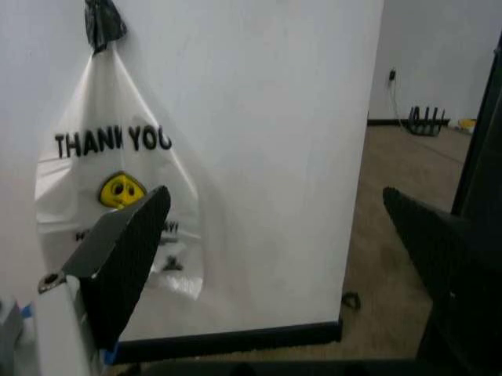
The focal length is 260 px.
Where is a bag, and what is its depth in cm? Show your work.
Position in the image: (108, 153)
Opposite edges: (36, 179), (185, 170)
Size in pixels = sqrt((185 - 36)**2 + (179 - 170)**2) = 149 px
Actual size ~ 27.0 cm
Distance from the camera = focal length * actual size / size in pixels = 260 * 27.0 / 149 = 47.1 cm
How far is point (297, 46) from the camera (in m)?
0.481
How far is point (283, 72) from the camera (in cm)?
49.1
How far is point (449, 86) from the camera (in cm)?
266.9
